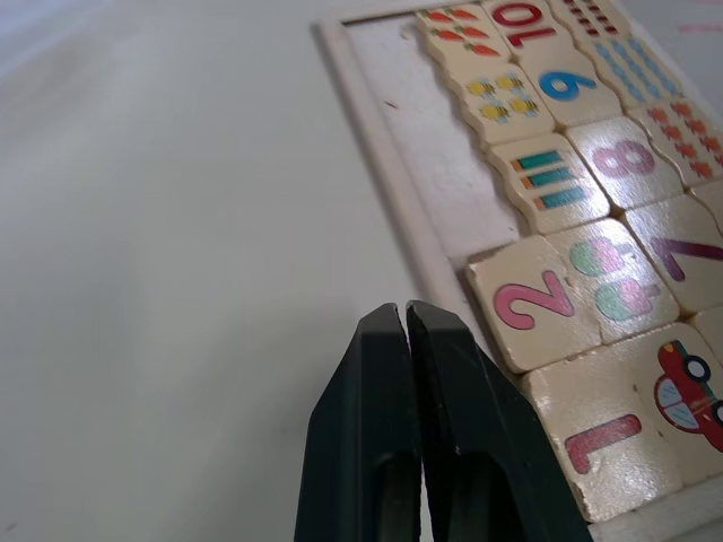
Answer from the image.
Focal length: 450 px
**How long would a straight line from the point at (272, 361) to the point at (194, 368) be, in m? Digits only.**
0.020

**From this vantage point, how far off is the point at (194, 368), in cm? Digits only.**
11.5

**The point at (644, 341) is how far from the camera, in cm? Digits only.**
11.9

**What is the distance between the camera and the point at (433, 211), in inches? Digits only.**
5.5

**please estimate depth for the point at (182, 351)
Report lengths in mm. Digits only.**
116

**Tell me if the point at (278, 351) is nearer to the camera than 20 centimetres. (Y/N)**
Y

